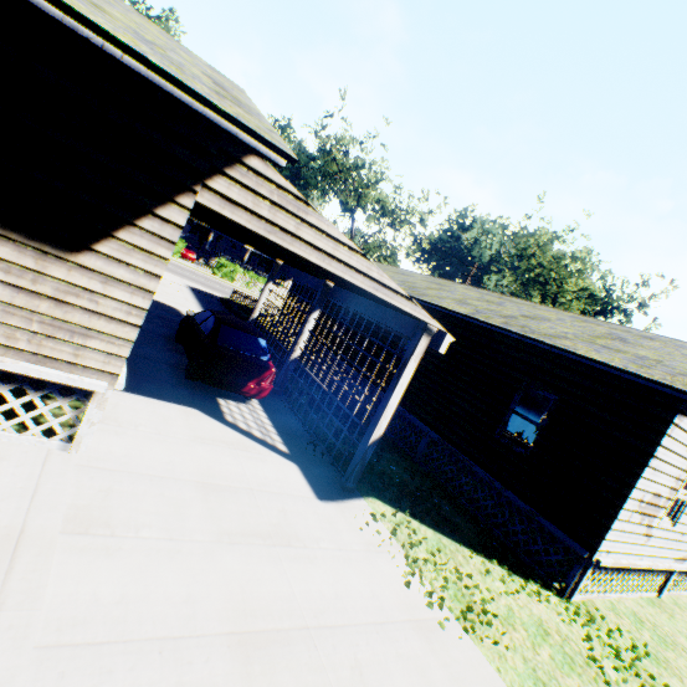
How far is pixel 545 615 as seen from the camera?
22.5 ft

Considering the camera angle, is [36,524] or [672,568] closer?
[36,524]

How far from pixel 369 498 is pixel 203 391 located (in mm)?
4589

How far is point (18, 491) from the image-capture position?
4.36m

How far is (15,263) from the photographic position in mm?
4480

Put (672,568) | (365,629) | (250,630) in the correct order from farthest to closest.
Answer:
(672,568)
(365,629)
(250,630)

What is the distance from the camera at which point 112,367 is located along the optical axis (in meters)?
5.22

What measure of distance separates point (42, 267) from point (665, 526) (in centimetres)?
1247

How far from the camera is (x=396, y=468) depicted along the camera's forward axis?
34.6 feet

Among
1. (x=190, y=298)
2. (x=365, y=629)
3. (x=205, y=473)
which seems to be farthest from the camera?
(x=190, y=298)

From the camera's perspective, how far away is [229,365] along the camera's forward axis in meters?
9.29

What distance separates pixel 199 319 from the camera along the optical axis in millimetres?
11234

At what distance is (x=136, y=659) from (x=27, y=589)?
1115mm

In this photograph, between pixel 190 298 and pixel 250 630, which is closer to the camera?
pixel 250 630

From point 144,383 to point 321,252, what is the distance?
5.09 meters

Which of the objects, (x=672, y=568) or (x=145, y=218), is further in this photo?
(x=672, y=568)

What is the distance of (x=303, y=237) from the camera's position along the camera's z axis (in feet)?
19.1

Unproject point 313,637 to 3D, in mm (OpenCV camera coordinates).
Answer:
(-320, 3166, 4246)

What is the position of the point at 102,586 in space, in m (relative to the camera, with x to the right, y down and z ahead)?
(-2.26, 2.28, 3.74)

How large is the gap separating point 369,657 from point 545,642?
141 inches

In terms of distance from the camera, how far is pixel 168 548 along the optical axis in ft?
14.9

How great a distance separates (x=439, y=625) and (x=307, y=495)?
2849 mm

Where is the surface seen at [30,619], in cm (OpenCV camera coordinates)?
(-251, 221, 322)
